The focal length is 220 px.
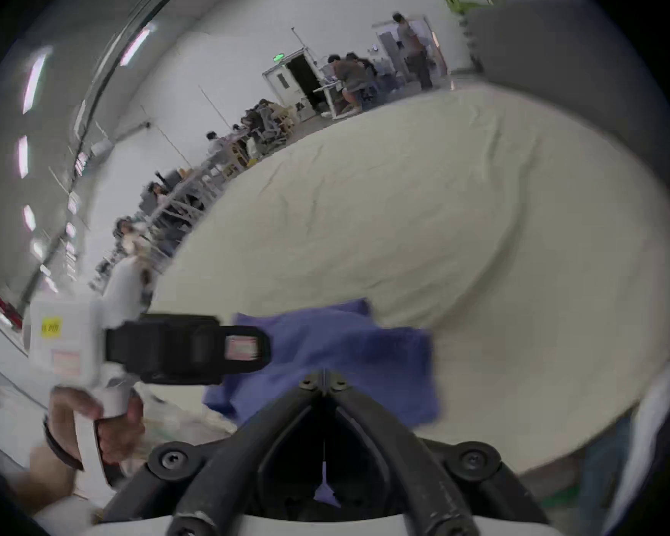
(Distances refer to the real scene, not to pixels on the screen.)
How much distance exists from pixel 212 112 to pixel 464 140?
26.814 feet

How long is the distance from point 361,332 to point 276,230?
382 mm

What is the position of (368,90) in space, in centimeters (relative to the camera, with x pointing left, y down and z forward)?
(-70.6, -351.9, 336.2)

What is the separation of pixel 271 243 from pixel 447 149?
49.5 cm

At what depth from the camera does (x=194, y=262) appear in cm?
72.4

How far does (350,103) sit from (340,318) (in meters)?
4.598

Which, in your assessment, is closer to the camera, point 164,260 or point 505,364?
point 505,364

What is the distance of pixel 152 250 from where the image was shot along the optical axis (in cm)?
199.2

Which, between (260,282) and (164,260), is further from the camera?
(164,260)

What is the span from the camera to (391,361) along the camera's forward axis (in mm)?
215

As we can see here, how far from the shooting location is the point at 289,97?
17.164 feet

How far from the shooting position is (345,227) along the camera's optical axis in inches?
16.09

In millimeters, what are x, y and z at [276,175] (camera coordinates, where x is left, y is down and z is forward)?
(252, -410, 876)

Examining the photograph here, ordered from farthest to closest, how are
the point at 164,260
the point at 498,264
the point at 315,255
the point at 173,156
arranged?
the point at 173,156 → the point at 164,260 → the point at 315,255 → the point at 498,264

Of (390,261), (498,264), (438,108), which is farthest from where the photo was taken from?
(438,108)

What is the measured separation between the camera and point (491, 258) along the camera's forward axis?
234 millimetres

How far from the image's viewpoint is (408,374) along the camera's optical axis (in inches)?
7.91

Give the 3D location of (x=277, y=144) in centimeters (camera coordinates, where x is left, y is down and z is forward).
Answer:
(126.2, -283.7, 433.4)

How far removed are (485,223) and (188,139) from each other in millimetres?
9220

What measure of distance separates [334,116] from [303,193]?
13.423 ft

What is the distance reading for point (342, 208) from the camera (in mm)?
458

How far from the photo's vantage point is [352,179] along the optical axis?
1.738ft
